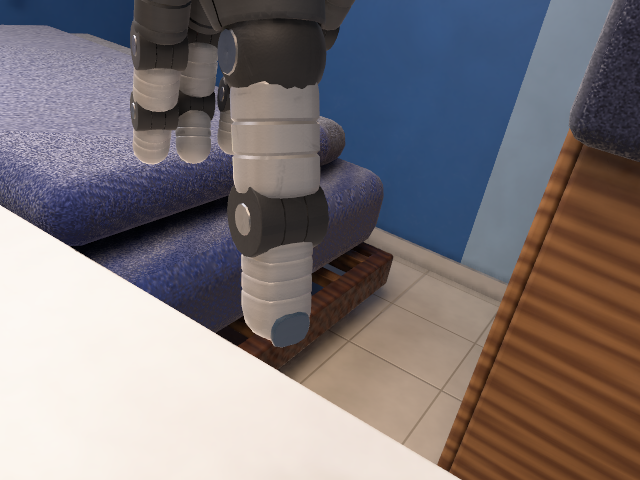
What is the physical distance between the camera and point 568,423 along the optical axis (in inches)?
40.22

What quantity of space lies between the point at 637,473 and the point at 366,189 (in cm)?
102.2

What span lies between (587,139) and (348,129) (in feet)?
5.612

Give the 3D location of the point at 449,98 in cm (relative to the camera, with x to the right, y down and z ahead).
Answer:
(49.7, -54.3, 219.4)

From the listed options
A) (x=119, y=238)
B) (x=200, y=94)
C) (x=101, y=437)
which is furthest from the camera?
(x=119, y=238)

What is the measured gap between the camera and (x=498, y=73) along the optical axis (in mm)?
2073

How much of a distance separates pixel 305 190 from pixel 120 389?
0.404 metres

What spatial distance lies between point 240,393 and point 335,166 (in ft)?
4.315

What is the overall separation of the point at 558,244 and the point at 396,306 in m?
1.207

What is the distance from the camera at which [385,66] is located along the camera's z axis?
229.4cm

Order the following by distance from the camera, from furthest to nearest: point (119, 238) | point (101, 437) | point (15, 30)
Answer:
1. point (15, 30)
2. point (119, 238)
3. point (101, 437)

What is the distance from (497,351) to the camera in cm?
107.5

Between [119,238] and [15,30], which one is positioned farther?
[15,30]

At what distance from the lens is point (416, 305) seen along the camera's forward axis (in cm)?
215.3

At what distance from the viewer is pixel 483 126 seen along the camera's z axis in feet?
7.074

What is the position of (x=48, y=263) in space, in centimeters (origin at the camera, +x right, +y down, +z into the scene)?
(-31.3, 2.7, 65.9)

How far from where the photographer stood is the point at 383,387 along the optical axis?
1695 mm

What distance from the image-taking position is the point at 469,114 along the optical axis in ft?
7.123

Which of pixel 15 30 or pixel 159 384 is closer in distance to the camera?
pixel 159 384

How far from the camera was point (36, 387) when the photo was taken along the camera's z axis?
1.608ft

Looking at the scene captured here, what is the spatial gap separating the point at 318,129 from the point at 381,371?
1.659 metres

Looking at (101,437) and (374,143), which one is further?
(374,143)

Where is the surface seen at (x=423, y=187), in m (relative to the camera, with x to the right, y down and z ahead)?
(0.427, -0.216, 2.357)
